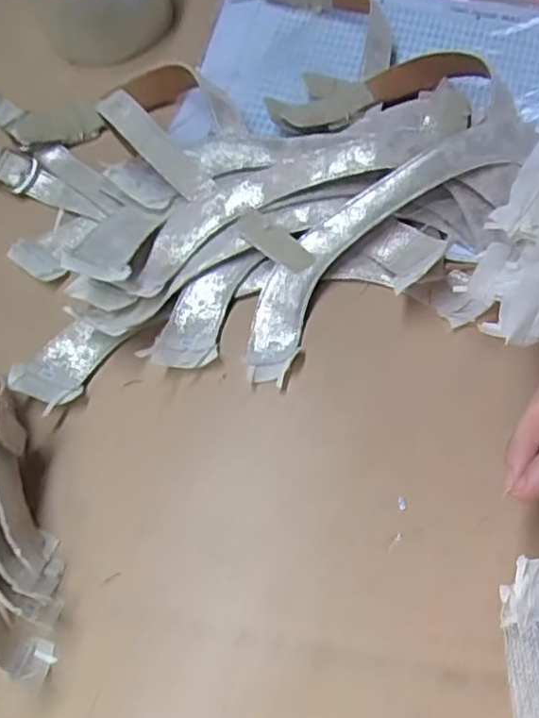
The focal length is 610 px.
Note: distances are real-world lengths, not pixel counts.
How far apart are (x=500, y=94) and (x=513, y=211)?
0.111 meters

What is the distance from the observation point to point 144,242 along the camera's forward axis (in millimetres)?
376

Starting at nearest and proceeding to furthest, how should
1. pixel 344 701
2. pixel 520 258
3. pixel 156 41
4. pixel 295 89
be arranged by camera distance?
1. pixel 344 701
2. pixel 520 258
3. pixel 295 89
4. pixel 156 41

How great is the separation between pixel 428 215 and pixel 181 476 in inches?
7.99

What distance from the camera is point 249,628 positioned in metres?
0.275

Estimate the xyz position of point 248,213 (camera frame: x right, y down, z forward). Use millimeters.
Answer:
(-10, -79, 370)

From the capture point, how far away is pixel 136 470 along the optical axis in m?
0.333

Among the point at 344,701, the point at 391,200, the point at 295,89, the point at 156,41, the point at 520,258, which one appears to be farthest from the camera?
the point at 156,41

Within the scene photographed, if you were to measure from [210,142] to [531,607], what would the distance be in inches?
12.72

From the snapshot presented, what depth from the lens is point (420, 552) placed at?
0.285 metres

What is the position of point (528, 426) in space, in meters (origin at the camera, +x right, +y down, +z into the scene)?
(0.105, 0.027, 0.237)

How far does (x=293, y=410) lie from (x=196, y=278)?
0.097m

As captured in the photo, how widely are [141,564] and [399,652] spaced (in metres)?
0.134

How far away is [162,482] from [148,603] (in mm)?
64

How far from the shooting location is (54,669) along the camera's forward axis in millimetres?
287

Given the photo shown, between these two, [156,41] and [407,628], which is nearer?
[407,628]

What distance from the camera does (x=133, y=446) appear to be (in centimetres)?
34.0

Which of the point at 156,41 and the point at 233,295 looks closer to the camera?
the point at 233,295

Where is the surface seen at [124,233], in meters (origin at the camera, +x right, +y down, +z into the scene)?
(-0.078, -0.066, 0.373)

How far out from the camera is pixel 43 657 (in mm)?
289

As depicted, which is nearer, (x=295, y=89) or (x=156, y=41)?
(x=295, y=89)

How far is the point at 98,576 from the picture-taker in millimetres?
303

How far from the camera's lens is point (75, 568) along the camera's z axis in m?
0.309
